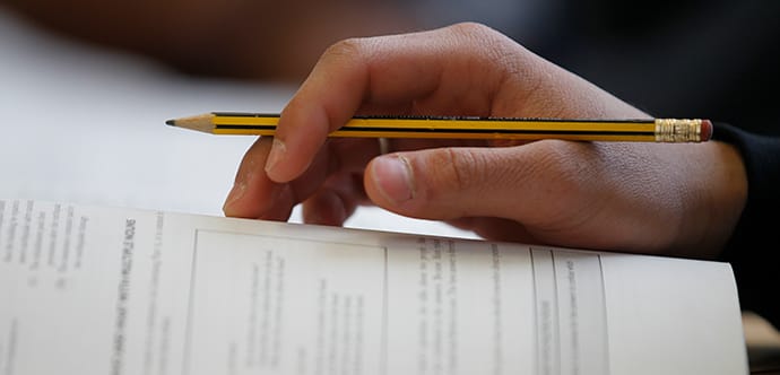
- the pencil @ (x=468, y=125) width, estimated (millimetres): 6
- max dimension of the pencil @ (x=468, y=125) (millimetres): 180
- measured depth of the pencil @ (x=468, y=125) (millimetres): 380
